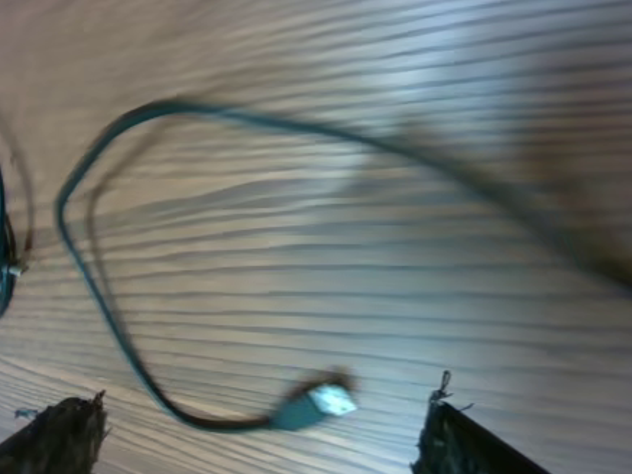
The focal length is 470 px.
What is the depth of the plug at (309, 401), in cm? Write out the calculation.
Actual size ≈ 1.8 cm
Edges: (305, 388), (316, 423)
Size in pixels = √((316 - 305)² + (423 - 388)²) = 37 px
Depth = focal length · actual size / size in pixels = 470 · 1.8 / 37 = 22.9 cm
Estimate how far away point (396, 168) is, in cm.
16.1
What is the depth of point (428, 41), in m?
0.14
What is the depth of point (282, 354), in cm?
21.3
